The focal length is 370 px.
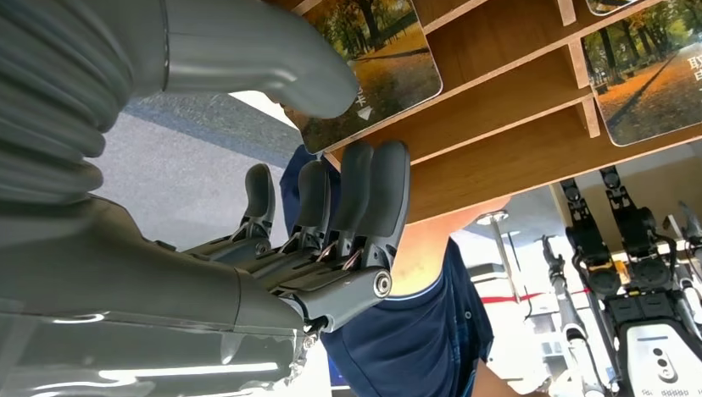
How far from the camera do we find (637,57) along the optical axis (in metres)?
0.125

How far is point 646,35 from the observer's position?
0.407 feet

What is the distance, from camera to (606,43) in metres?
0.128

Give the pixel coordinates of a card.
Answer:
[376, 46]

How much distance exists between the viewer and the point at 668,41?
12.2 centimetres

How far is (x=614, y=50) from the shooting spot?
128 mm

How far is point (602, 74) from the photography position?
130mm
